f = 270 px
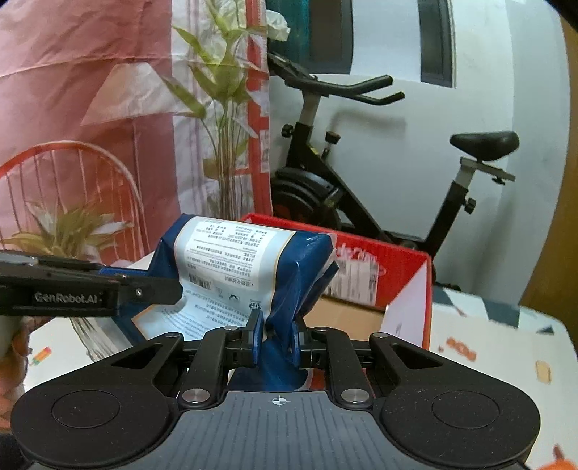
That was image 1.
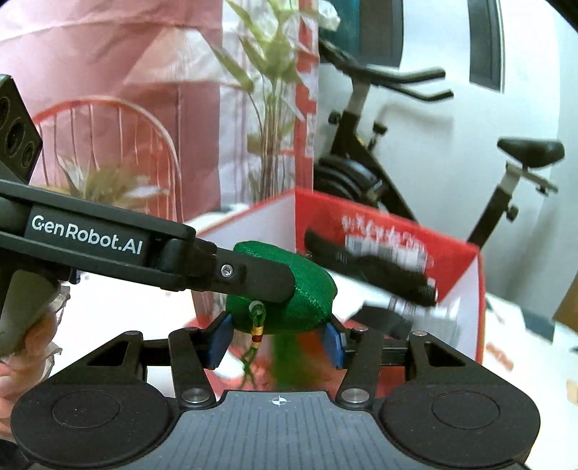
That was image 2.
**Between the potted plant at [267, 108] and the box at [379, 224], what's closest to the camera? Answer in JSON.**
{"result": "box"}

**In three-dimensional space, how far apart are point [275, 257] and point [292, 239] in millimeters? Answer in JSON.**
{"result_mm": 323}

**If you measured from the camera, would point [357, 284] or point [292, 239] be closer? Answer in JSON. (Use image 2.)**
{"result": "point [357, 284]"}

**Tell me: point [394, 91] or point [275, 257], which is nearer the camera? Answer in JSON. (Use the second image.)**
{"result": "point [275, 257]"}

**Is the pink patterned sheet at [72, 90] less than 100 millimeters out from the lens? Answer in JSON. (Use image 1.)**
{"result": false}

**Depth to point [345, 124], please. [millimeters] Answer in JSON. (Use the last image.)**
{"result_mm": 892}

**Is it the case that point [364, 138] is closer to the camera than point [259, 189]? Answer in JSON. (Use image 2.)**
{"result": false}

